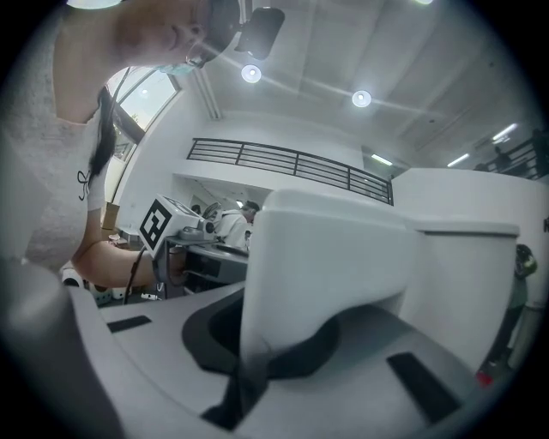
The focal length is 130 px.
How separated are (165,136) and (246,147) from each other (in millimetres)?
1890

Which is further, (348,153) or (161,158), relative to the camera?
(348,153)

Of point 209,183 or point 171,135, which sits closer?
point 171,135

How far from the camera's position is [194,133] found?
2802 mm

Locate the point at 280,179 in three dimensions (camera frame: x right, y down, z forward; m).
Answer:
(0.168, -0.883, 2.814)

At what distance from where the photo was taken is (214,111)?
9.368 feet

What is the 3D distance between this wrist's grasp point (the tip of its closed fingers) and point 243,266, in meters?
0.04

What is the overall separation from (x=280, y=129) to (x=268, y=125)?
1.062 feet

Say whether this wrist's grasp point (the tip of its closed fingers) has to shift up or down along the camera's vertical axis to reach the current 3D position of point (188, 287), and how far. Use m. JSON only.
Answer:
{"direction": "down", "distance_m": 0.045}

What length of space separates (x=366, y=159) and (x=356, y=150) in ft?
1.46

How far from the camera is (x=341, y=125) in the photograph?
2995 mm

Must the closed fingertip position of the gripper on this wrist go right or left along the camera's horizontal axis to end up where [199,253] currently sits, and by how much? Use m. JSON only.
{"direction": "left", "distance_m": 0.081}

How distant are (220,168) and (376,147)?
4584mm

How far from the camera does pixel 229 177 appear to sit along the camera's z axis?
2.81 meters

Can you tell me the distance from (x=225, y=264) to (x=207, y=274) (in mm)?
29

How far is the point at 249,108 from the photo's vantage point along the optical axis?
118.91 inches

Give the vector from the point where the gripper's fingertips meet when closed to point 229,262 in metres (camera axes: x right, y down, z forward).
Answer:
(-0.043, -0.003, 0.033)

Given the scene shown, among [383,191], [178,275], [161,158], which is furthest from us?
[383,191]

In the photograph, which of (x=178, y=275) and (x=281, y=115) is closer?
(x=178, y=275)

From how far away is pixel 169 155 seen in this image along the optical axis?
2306mm

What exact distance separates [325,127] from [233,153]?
2.66m

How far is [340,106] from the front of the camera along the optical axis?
2.68 meters

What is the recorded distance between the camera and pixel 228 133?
301.3 cm

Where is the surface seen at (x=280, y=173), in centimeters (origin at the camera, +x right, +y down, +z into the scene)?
(17.0, -103.1, 283.3)

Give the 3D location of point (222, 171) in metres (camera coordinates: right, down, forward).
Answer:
(-1.188, -1.110, 2.828)

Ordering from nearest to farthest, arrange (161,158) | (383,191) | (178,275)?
1. (178,275)
2. (161,158)
3. (383,191)

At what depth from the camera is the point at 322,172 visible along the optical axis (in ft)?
9.72
